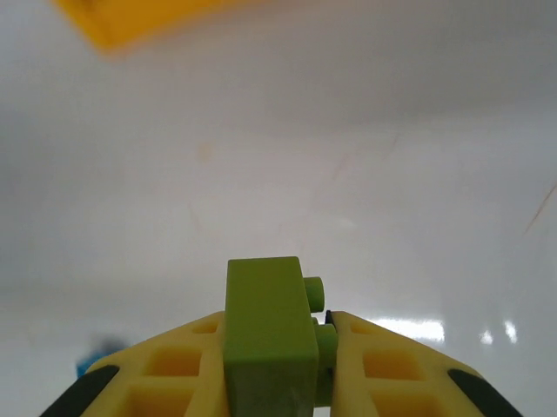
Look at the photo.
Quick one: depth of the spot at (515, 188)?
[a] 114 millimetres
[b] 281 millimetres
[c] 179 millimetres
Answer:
c
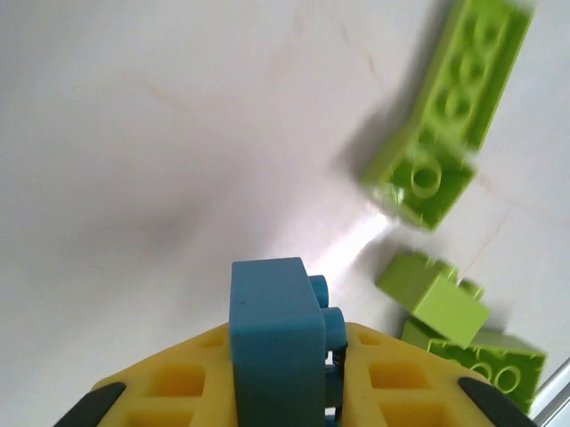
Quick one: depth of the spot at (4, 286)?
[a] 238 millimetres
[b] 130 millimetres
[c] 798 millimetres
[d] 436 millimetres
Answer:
b
